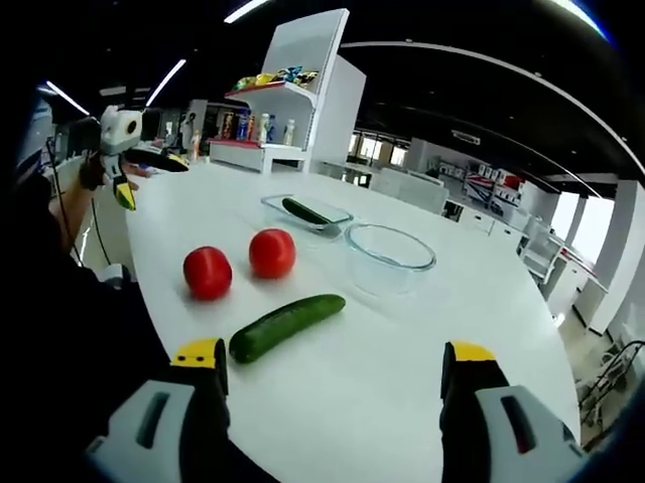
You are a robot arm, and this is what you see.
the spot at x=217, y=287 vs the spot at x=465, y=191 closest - The spot at x=217, y=287
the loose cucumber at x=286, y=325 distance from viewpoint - 0.20 m
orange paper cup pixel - No orange paper cup in view
